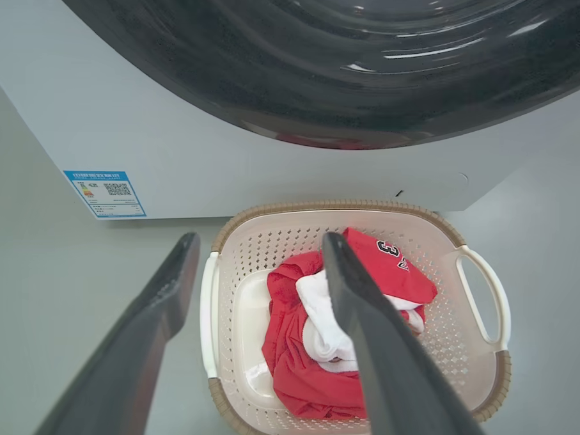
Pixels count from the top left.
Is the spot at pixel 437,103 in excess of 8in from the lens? Yes
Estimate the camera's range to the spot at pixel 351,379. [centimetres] ~33.2cm
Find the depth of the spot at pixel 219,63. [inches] ~9.0in
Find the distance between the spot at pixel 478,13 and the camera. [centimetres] ~25.7cm
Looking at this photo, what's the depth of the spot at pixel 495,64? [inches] ~11.0in
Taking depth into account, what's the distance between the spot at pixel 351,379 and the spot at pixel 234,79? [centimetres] ~31.1cm
